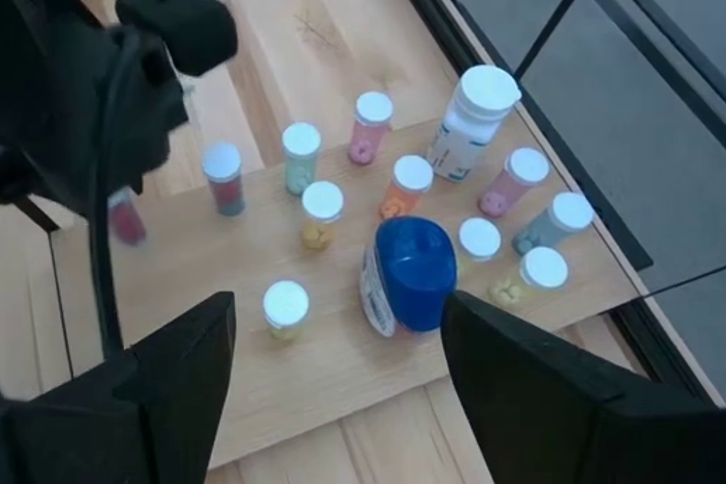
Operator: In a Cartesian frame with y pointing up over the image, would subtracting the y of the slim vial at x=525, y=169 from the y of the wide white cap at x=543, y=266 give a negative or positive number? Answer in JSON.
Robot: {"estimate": "negative"}
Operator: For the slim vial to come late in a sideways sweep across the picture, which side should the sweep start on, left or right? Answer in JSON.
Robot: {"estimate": "left"}
